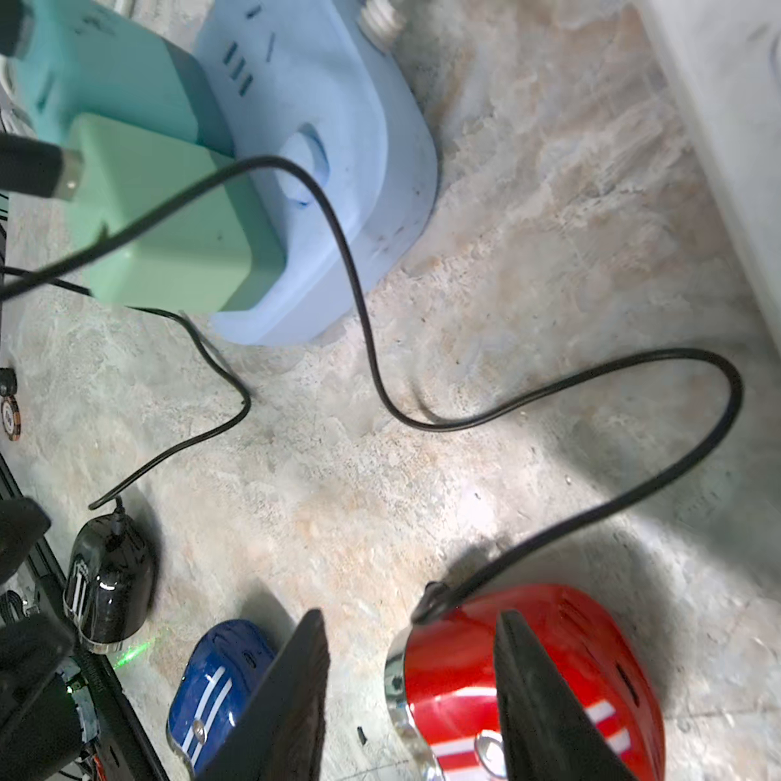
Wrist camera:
The black shaver at 111,582 would fall on which page of a book spread, left or right, if the image is printed mirrored?
A. left
B. right
Answer:
B
Does nudging the black shaver at 111,582 toward the right edge of the picture mean closing in on the red electric shaver at 566,649 sideways?
A. yes
B. no
Answer:
A
Should the photographer's focus distance for the red electric shaver at 566,649 be set nearer or farther compared with that for the black shaver at 111,582?
A. nearer
B. farther
Answer:
A
If the black shaver at 111,582 and the red electric shaver at 566,649 were towed in a line straight toward the camera, would the black shaver at 111,582 be in front?
A. no
B. yes
Answer:
A
